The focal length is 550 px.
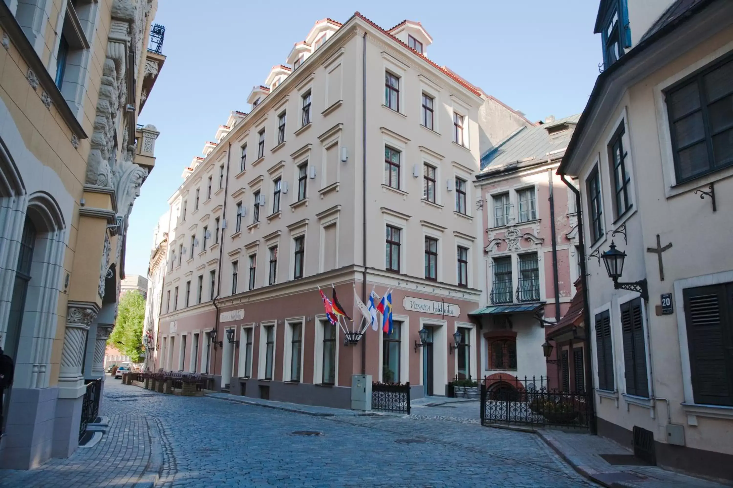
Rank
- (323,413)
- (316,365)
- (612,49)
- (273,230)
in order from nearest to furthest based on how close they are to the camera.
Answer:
(612,49)
(323,413)
(316,365)
(273,230)

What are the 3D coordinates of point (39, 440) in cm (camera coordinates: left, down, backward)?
(494, 297, -827)

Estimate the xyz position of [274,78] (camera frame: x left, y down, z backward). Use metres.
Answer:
(5.19, -9.40, -31.12)

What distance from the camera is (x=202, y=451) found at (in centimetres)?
1062

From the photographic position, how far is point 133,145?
58.1 ft

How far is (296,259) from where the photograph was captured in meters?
25.1

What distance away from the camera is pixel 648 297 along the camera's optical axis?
923cm

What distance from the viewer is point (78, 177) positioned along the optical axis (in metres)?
9.73

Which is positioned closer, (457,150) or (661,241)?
(661,241)

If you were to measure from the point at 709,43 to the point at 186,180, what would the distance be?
3929 cm

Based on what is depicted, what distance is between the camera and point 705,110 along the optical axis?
8.57 metres

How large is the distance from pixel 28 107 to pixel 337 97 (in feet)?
58.1

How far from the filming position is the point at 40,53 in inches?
286

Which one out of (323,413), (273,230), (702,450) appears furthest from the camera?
(273,230)

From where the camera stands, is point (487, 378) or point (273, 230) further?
point (273, 230)

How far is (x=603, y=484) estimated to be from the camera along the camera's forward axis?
802cm

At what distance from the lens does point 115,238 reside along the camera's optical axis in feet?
45.3

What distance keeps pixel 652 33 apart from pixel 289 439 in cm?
1110

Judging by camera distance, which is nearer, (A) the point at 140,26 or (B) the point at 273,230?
(A) the point at 140,26

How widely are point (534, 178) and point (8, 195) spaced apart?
22867mm

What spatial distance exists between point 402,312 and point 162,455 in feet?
43.2

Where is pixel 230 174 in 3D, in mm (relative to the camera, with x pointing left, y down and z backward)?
(8345, -4274, -33719)

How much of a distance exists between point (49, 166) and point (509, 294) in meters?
21.2
